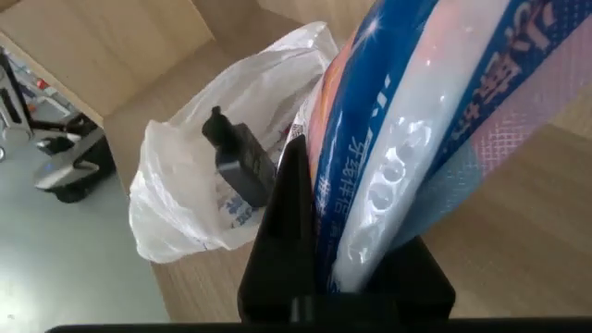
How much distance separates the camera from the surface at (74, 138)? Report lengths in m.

Seen from the camera, the surface at (74, 138) lies at a depth of 1.716 m.

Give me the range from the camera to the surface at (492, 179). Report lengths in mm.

Looking through the camera, the surface at (492, 179) is about 342 mm away.

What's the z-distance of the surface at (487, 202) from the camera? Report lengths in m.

In camera coordinates, the surface at (487, 202) has a depth of 0.330 m.

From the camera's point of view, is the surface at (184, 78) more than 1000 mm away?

No

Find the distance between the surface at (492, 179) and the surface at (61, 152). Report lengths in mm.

The surface at (492, 179) and the surface at (61, 152) sit about 2089 mm from each other.

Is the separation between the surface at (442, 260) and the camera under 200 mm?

No

